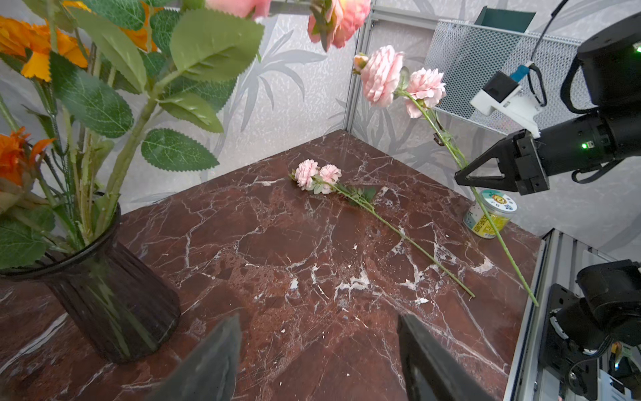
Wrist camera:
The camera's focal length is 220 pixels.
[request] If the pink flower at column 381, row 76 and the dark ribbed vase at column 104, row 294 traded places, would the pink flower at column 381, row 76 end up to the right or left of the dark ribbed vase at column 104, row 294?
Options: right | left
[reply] left
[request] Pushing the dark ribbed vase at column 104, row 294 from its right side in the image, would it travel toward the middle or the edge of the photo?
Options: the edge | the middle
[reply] the edge
